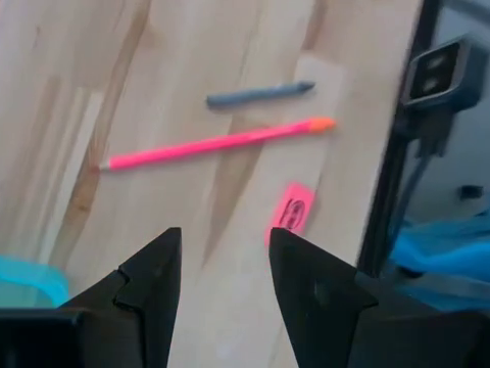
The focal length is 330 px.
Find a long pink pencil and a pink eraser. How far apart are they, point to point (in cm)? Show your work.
Long pink pencil: at (317, 124), depth ≈ 26.1 cm
Pink eraser: at (293, 209), depth ≈ 25.5 cm
Gap across the image ≈ 7.0 cm
Depth gap = 26.1 − 25.5 = 0.6 cm
Straight-line distance = √(gap across the image² + depth gap²) = √(7.0² + 0.6²) = 7.0 cm
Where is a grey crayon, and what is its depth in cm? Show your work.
Position in the image: (225, 100)
Edge pixels: (206, 103), (313, 86)
Size in the image = √((313 − 206)² + (103 − 86)²) = 108 px
True size ≈ 8.9 cm
Distance from the camera = focal length × true size / size in the image = 330 × 8.9 / 108 = 27.2 cm
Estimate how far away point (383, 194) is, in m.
0.275
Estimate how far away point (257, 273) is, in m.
0.253
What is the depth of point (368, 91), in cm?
27.7
